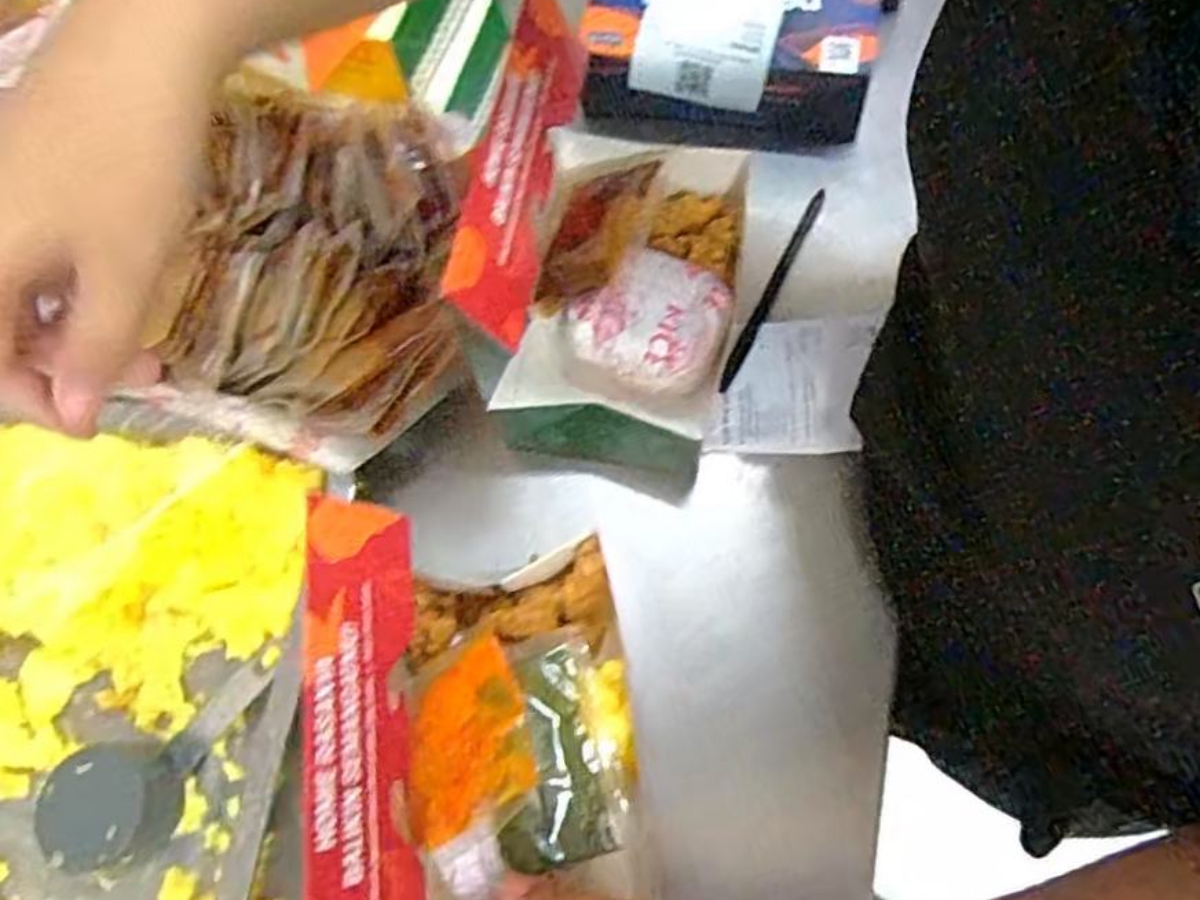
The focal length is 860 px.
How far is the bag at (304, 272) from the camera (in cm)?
45.9
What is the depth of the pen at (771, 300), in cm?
50.1
